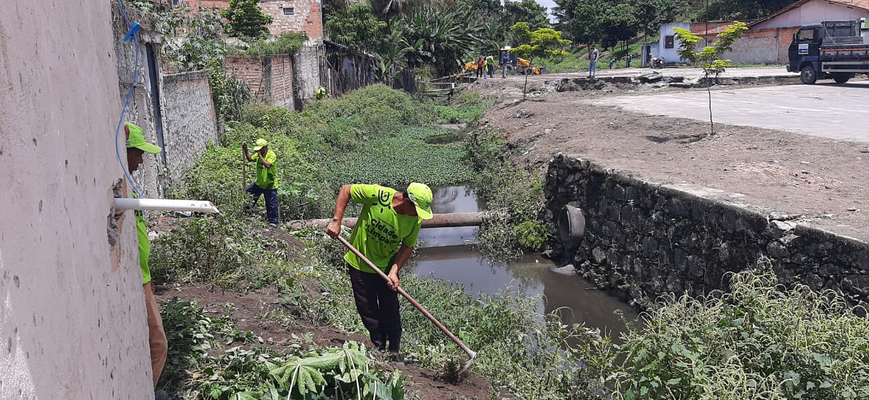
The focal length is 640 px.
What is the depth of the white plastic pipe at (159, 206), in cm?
219.7
